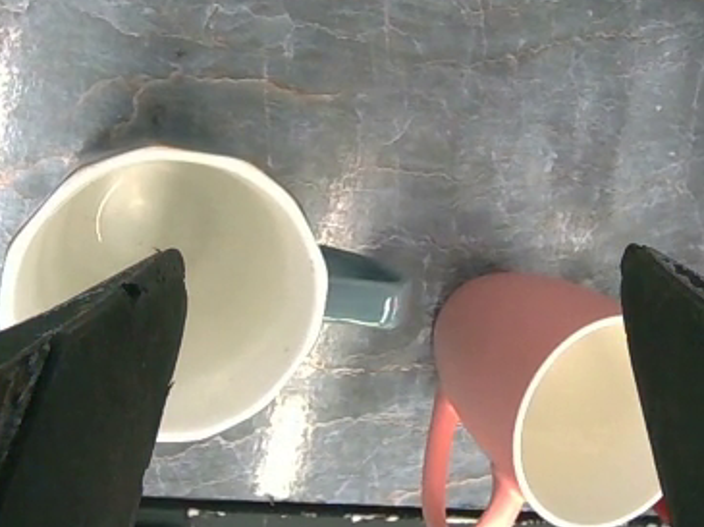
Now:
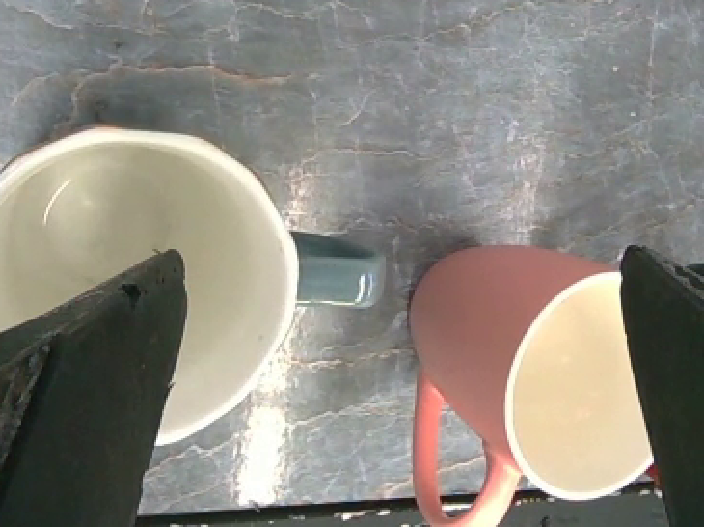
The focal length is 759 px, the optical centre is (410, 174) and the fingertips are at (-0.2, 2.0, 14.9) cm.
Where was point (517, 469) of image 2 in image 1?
[520, 495]
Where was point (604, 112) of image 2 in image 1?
[643, 150]
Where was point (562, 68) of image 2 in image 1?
[604, 104]
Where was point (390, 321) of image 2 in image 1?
[414, 336]
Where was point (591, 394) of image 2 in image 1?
[601, 429]
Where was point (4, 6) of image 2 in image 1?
[79, 12]
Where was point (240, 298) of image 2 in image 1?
[269, 306]
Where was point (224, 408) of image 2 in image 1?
[246, 413]
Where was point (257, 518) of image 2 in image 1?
[271, 511]
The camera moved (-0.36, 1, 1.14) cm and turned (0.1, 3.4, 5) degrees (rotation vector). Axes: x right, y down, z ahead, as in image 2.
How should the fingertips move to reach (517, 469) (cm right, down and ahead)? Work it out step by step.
Match in image 1: (520, 495)
Lens distortion: small
Corrected for the turn = (520, 495) rotated by (-0.1, -3.4, -5) degrees = (502, 485)
Parallax in y = 485 − 469 = 16 px
Pixels from centre = 485 − 174 = 311 px
Depth = (focal length × move down − pixels from centre × move ahead) ÷ parallax = (759 × 1 − 311 × 1.14) ÷ 16 = (759 − 354.54) ÷ 16 = 404.46 ÷ 16 = 25.3 cm
Right of the camera = (x − centre x) × depth ÷ focal length = (517 − 410) × 25.3 ÷ 759 = 3.6 cm
Down from the camera = (y − centre y) × depth ÷ focal length = (469 − 174) × 25.3 ÷ 759 = 9.8 cm
From the fingertips = (right, down, depth) − fingertips = (3.6, 9.8, 25.3) − (-0.2, 2.0, 14.9) = (3.8, 7.8, 10.4) cm
Between the fingers? no
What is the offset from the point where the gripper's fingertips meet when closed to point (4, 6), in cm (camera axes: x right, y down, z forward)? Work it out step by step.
Match in image 1: (79, 12)
Lens distortion: small
Corrected for the turn = (79, 12) rotated by (-0.1, -3.4, -5) degrees = (11, 41)
Parallax in y = 41 − 6 = 35 px
Pixels from centre = 41 − 174 = -133 px
Depth = (focal length × move down − pixels from centre × move ahead) ÷ parallax = (759 × 1 − (-133) × 1.14) ÷ 35 = (759 − (-151.62)) ÷ 35 = 910.62 ÷ 35 = 26.0 cm
Right of the camera ≈ -14.1 cm
Down from the camera ≈ -5.8 cm
From the fingertips = (right, down, depth) − fingertips = (-14.1, -5.8, 26.0) − (-0.2, 2.0, 14.9) = (-13.9, -7.8, 11.1) cm
Between the fingers? no
